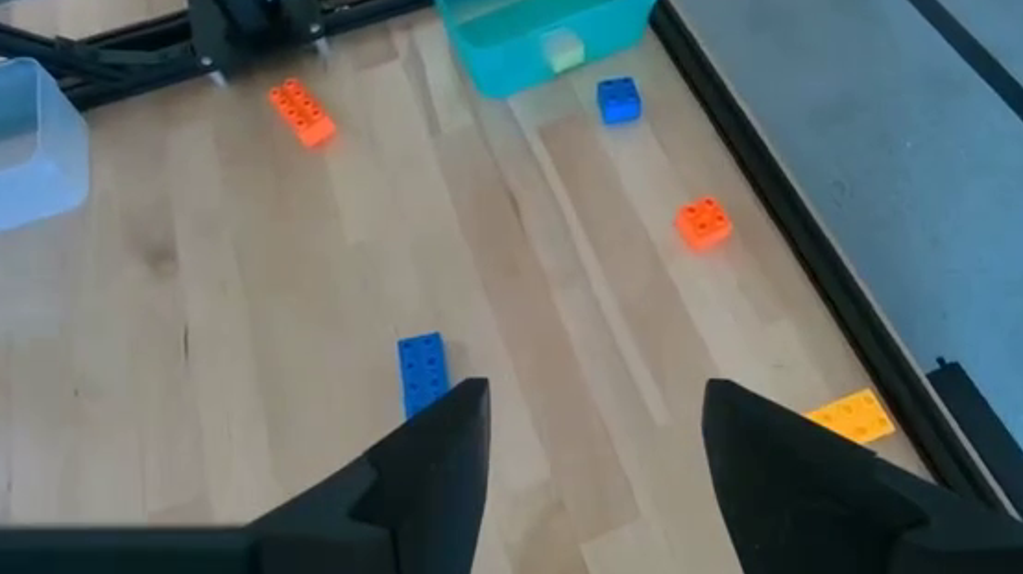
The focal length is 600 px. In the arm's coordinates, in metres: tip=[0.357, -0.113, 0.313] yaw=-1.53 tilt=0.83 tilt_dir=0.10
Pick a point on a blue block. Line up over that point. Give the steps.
Blue block: pixel (423, 349)
Spot straight below the gripper: (574, 557)
Gap right in the image ≈ -0.108 m
Gap up in the image ≈ 0.141 m
Image right, in the arm's axes = (cos(yaw), sin(yaw)) = (cos(-1.53), sin(-1.53)) = (0.041, -0.999)
Image up, in the arm's axes = (-sin(yaw), cos(yaw)) = (0.999, 0.041)
Move = gap right · image right + gap up · image up = -0.108 · (0.041, -0.999) + 0.141 · (0.999, 0.041) = (0.136, 0.114) m
New position = tip + move = (0.357, -0.113) + (0.136, 0.114) = (0.493, 0.001) m
Distance to move = √(0.136² + 0.114²) = 0.177 m
Lined up before moving (within 0.02 m)? 0.177 ≥ 0.02, so no
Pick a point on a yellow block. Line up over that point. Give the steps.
Yellow block: pixel (854, 416)
Spot straight below the gripper: (574, 557)
Gap right in the image ≈ 0.193 m
Gap up in the image ≈ 0.087 m
Image right, in the arm's axes = (cos(yaw), sin(yaw)) = (cos(-1.53), sin(-1.53)) = (0.041, -0.999)
Image up, in the arm's axes = (-sin(yaw), cos(yaw)) = (0.999, 0.041)
Move = gap right · image right + gap up · image up = 0.193 · (0.041, -0.999) + 0.087 · (0.999, 0.041) = (0.095, -0.189) m
New position = tip + move = (0.357, -0.113) + (0.095, -0.189) = (0.452, -0.302) m
Distance to move = √(0.095² + (-0.189)²) = 0.212 m
Lined up before moving (within 0.02 m)? 0.212 ≥ 0.02, so no
